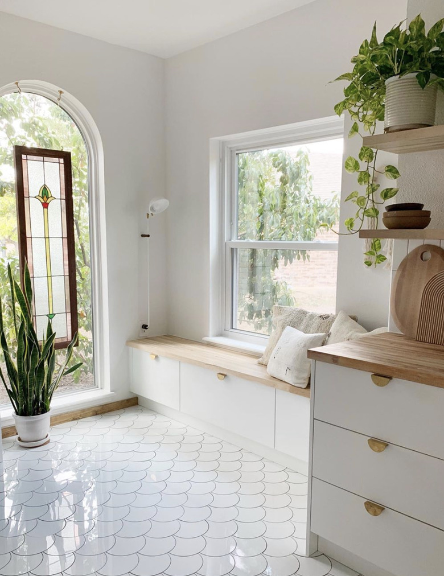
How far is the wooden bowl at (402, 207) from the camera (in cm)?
186.3
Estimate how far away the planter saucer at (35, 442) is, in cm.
296.3
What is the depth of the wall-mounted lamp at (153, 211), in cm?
342.6
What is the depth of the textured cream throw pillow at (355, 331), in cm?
253.5
